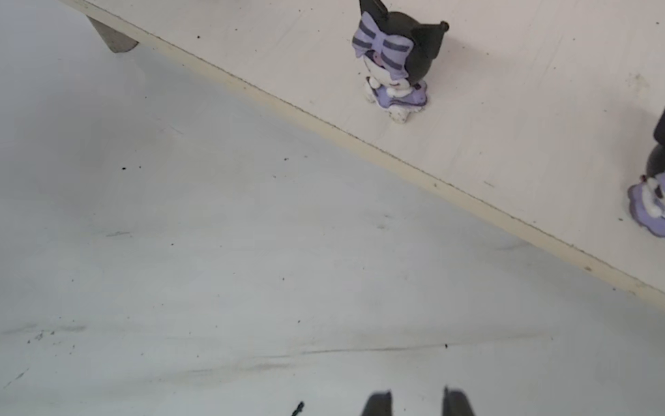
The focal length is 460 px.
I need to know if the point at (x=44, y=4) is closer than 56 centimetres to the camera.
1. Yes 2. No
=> 1
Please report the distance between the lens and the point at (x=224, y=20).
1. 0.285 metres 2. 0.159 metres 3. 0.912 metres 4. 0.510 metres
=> 1
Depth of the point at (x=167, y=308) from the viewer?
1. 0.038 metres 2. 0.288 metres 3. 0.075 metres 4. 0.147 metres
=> 2
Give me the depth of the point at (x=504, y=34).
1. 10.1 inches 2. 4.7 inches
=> 1
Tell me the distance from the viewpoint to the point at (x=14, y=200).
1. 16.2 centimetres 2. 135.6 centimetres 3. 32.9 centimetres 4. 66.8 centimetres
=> 3
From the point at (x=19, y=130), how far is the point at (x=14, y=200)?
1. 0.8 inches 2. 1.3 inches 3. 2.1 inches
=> 3
